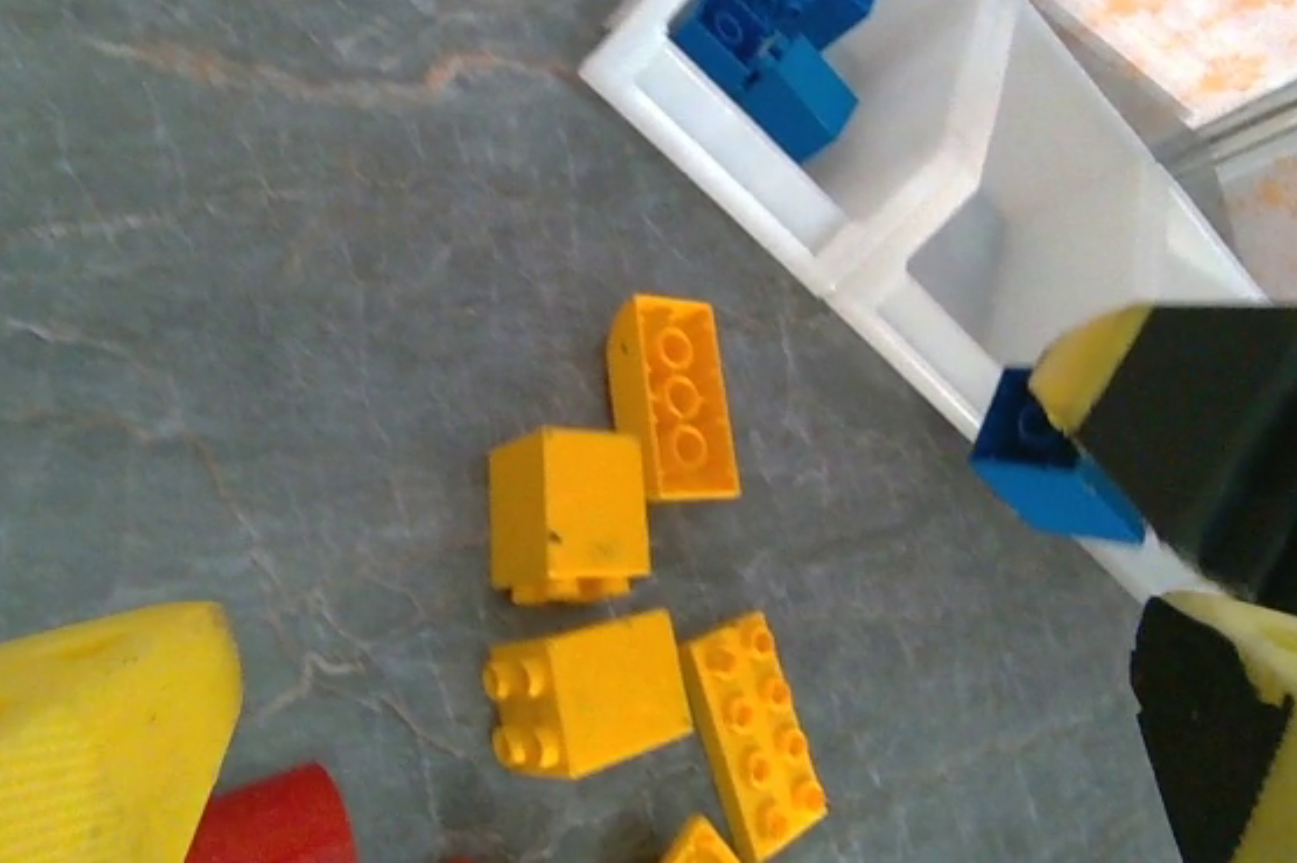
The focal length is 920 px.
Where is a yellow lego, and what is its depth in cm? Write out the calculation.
Pixel: (589, 698)
Endpoints: (499, 721), (679, 679)
Size in the image = √((679 - 499)² + (721 - 679)²) = 185 px
Actual size ≈ 4.7 cm
Distance from the camera = focal length × actual size / size in the image = 920 × 4.7 / 185 = 23.4 cm
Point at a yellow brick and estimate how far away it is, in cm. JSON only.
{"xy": [768, 787], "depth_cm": 27.0}
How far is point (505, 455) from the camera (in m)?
0.257
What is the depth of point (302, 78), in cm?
26.9
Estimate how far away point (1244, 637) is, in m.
0.076
